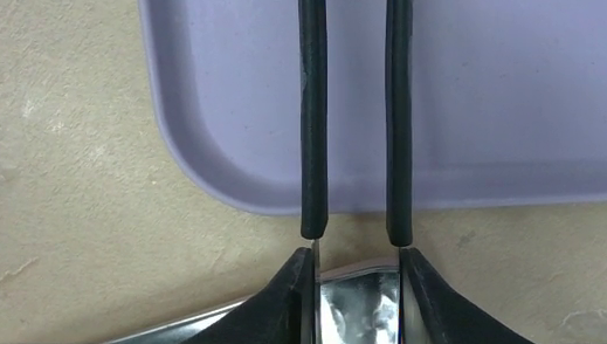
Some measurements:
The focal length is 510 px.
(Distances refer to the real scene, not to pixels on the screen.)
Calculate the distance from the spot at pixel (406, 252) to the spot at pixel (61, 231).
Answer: 11.7 cm
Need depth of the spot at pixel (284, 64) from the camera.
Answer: 15.8 cm
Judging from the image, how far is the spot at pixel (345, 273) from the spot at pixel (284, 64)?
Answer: 6.9 cm
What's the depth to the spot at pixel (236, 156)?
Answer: 16.6 cm
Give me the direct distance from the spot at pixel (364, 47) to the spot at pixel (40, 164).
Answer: 11.0 cm
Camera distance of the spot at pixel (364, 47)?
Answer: 15.6 cm
